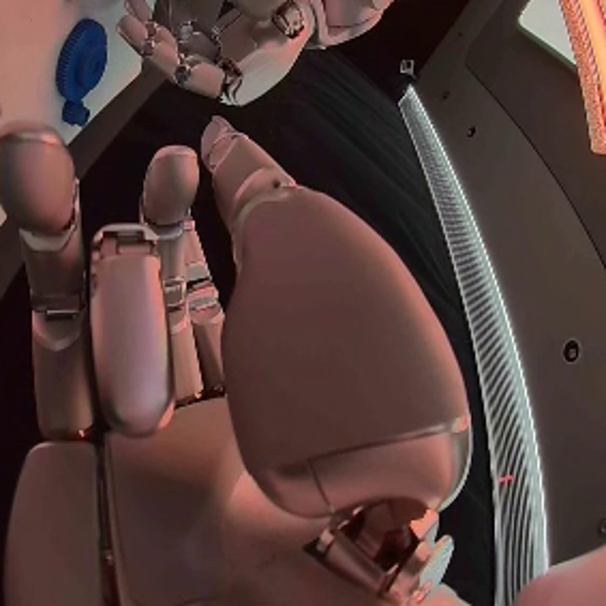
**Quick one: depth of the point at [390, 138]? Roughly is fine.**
7 feet

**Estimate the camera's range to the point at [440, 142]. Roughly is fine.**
8 feet

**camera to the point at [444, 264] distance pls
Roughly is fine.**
6 feet

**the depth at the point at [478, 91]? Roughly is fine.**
7 feet

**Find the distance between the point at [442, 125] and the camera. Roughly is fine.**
8 feet

